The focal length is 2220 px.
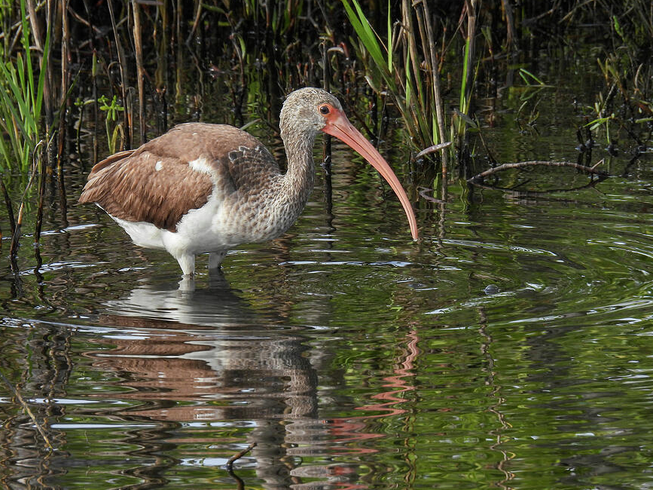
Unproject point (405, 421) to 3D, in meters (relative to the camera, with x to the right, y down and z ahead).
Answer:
(0.33, 0.74, 9.31)

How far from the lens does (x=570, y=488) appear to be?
8187 mm

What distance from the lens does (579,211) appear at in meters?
16.3

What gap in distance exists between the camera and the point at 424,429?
29.9 feet

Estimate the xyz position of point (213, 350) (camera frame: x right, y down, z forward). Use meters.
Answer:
(-0.57, 0.53, 11.24)

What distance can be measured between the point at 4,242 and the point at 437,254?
3078mm

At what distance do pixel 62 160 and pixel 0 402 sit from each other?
9.30 meters

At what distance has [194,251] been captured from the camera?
14.0 m

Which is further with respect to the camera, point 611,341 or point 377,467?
point 611,341

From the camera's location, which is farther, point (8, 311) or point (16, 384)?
point (8, 311)

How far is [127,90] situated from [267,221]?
4.91 meters

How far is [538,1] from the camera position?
33249 millimetres

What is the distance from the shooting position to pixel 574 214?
53.0ft

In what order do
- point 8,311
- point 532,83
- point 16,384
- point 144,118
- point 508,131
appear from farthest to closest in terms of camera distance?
point 532,83 > point 508,131 > point 144,118 > point 8,311 > point 16,384

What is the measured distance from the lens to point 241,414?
9.54 m

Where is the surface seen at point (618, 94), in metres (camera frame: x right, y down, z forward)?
(3.18, -1.63, 24.15)

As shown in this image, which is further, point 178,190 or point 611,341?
point 178,190

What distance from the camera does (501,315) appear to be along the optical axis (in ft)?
39.8

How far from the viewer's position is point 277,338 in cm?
1163

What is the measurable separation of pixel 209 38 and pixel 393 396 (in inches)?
888

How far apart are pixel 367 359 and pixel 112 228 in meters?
5.76

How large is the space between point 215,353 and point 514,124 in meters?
11.3

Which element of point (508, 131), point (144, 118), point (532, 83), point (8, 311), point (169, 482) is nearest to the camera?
point (169, 482)
